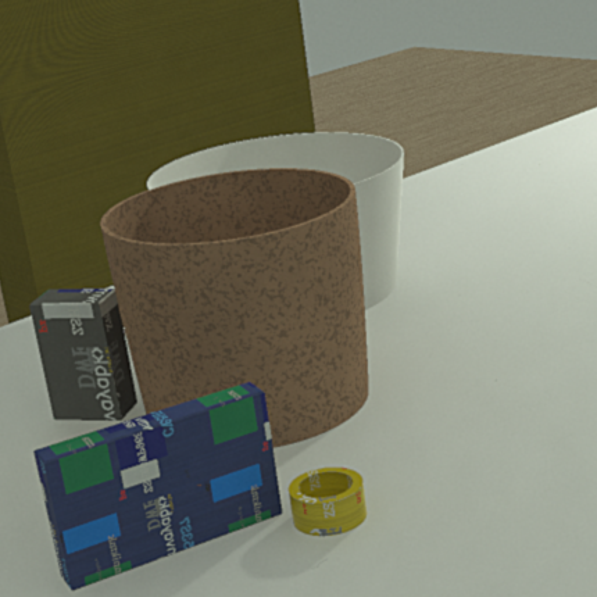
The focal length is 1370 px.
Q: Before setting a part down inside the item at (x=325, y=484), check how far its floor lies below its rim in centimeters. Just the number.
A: 1.2
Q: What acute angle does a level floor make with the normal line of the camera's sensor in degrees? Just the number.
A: 20
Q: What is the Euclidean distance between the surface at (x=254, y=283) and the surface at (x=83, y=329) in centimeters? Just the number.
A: 12.0
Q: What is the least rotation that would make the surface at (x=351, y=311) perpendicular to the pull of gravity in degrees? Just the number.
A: 87
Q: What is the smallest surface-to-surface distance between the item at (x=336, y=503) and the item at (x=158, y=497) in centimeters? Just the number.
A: 0.6
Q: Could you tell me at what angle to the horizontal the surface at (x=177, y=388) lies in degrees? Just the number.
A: 87
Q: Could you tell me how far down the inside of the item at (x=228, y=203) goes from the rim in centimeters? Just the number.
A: 10.7
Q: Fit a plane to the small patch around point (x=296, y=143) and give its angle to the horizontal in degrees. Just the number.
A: 82
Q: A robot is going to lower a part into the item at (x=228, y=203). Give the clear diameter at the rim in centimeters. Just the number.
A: 12.4
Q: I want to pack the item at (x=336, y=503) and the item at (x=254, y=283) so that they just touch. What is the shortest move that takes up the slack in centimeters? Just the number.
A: 6.3
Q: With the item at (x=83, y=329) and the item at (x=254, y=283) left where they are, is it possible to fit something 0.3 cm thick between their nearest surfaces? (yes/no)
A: yes
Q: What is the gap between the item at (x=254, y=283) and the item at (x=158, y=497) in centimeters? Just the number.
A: 5.2
